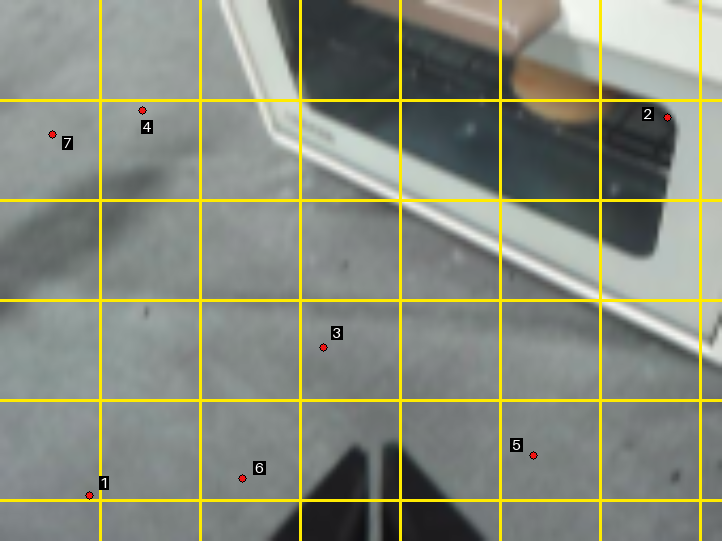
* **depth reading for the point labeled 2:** 26.9 cm.
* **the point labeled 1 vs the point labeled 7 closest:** The point labeled 1.
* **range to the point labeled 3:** 42.5 cm.
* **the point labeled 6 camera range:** 38.3 cm.
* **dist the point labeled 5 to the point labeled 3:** 13.1 cm.
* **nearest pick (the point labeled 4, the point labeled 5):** The point labeled 5.
